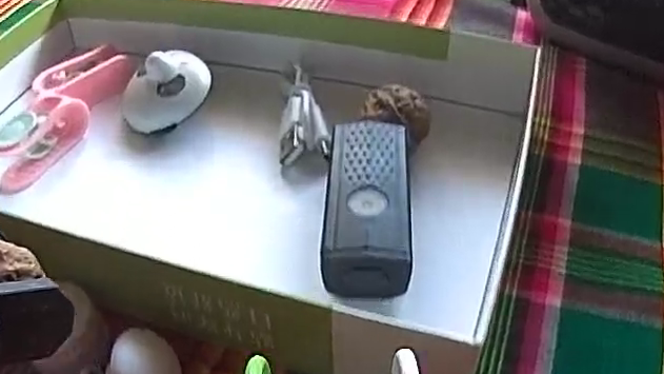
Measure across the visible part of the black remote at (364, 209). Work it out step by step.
True span ≈ 2.6 cm
Edges: (325, 209), (409, 209)
Apparent span = 409 − 325 = 84 px
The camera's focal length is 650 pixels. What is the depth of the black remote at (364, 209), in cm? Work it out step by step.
Distance from the camera = focal length × true span / apparent span = 650 × 2.6 / 84 = 20.1 cm
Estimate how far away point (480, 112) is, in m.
0.263
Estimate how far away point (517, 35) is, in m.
0.314
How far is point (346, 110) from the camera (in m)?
0.268
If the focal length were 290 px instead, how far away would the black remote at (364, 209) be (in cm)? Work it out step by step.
Distance from the camera = focal length × true span / apparent span = 290 × 2.6 / 84 = 9.0 cm
